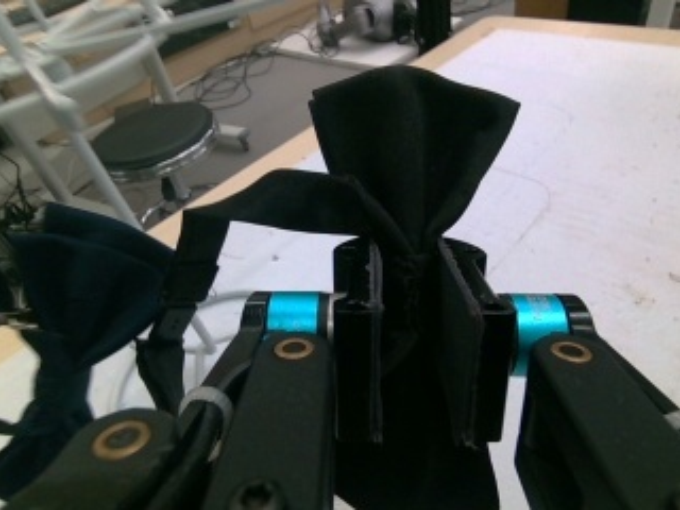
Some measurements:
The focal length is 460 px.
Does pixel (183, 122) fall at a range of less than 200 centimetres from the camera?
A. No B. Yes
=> B.
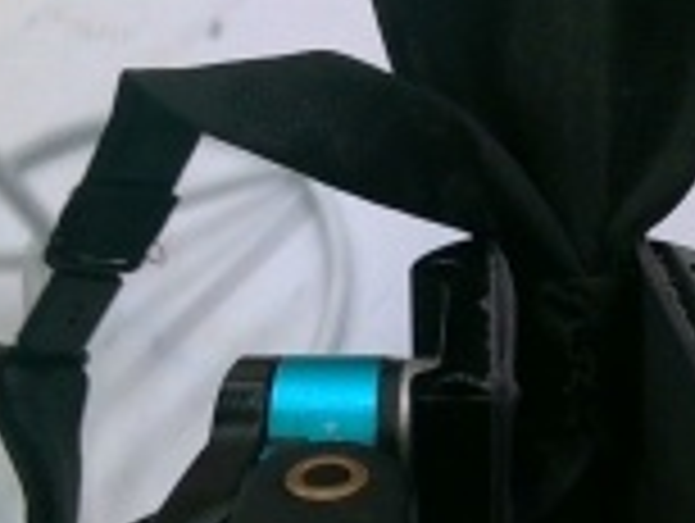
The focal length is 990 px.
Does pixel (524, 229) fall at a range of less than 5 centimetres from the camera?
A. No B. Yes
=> A.
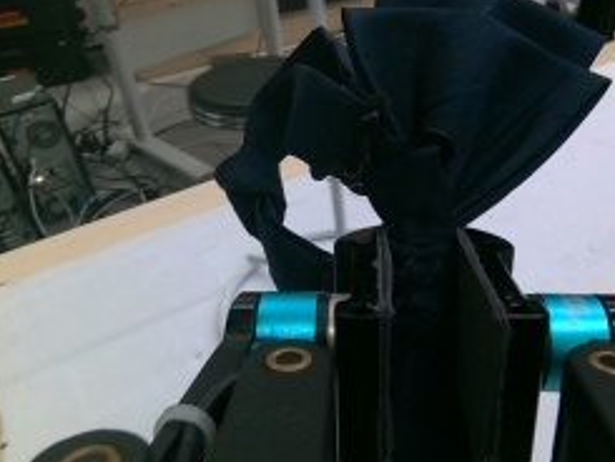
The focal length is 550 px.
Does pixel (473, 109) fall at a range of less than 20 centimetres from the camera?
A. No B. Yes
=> B.
